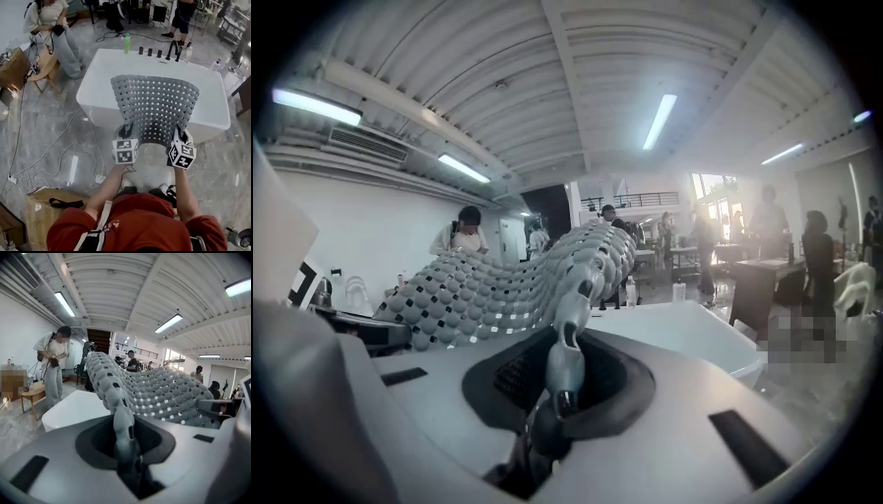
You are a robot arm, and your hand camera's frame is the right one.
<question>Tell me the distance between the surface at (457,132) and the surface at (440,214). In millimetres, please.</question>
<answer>1898 millimetres</answer>
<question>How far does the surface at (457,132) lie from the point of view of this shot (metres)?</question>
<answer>1.406 metres</answer>
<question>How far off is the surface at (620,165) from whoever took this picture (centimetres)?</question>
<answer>297.3 centimetres</answer>
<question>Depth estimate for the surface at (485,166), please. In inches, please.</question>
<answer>97.3 inches</answer>
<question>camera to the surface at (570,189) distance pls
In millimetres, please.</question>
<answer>3694 millimetres</answer>
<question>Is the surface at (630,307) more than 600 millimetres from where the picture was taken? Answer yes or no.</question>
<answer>yes</answer>
